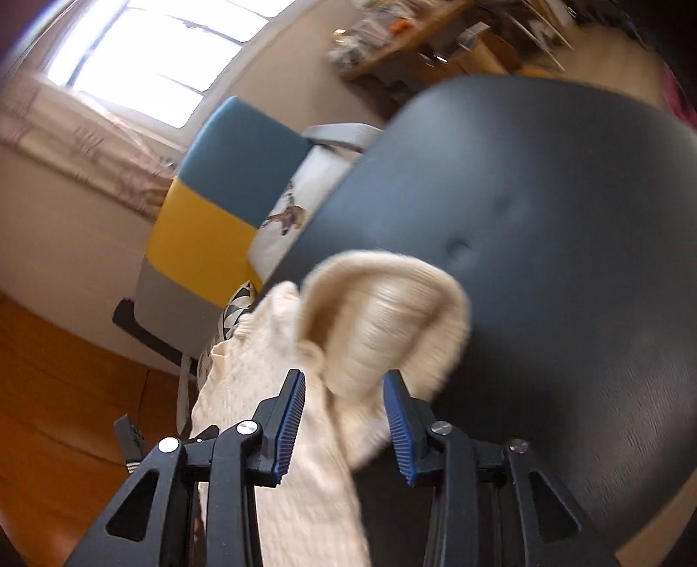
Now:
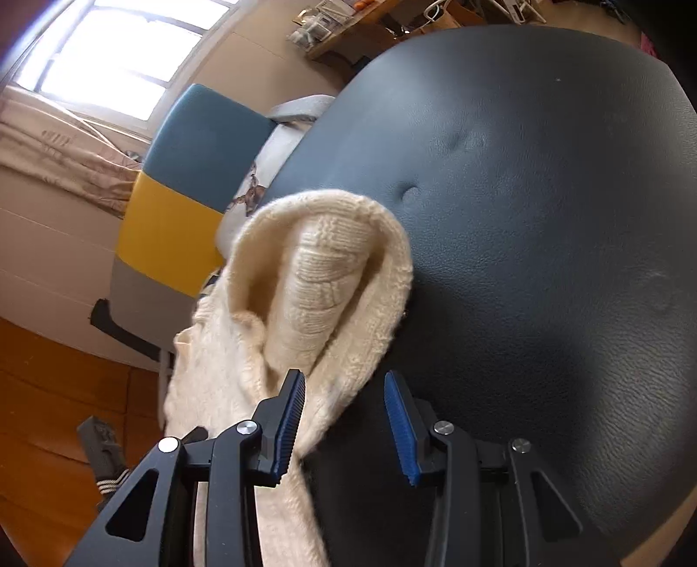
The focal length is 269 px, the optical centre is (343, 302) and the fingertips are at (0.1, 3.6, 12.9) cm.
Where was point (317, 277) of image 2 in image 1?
[390, 326]
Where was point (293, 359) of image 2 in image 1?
[353, 386]
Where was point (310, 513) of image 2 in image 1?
[357, 517]
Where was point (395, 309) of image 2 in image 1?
[452, 358]
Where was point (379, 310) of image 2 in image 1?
[437, 356]
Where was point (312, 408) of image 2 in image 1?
[369, 428]
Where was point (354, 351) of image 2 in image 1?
[413, 386]
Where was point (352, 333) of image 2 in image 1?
[411, 371]
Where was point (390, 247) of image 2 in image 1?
[452, 308]
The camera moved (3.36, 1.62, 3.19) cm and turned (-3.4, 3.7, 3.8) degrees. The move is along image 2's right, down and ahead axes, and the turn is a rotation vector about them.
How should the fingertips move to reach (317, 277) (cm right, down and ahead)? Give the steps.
Same point in image 1: (390, 326)
Lens distortion: small
With the camera's turn undone = (390, 326) rotated by (3.4, -3.7, -3.8) degrees = (373, 307)
Disparity in x = 373 − 317 = 56 px
Pixels from centre = 373 − 343 = 30 px
Depth = (focal length × move right − pixels from centre × move ahead) / disparity = (269 × 3.36 − 30 × 3.19) / 56 = (903.84 − 95.7) / 56 = 808.14 / 56 = 14.4 cm
Right of the camera = (x − centre x) × depth / focal length = (317 − 343) × 14.4 / 269 = -1.4 cm
Down from the camera = (y − centre y) × depth / focal length = (277 − 302) × 14.4 / 269 = -1.3 cm
From the fingertips = (right, down, depth) − fingertips = (-1.4, -1.3, 14.4) − (0.1, 3.6, 12.9) = (-1.5, -4.9, 1.5) cm
Between the fingers? no
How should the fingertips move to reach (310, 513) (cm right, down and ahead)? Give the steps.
Same point in image 1: (357, 517)
Lens distortion: too large to triangulate
Depth ≈ 13.4 cm
Right of the camera ≈ -2.1 cm
Down from the camera ≈ 13.6 cm
From the fingertips = (right, down, depth) − fingertips = (-2.1, 13.6, 13.4) − (0.1, 3.6, 12.9) = (-2.2, 10.0, 0.5) cm
Between the fingers? no
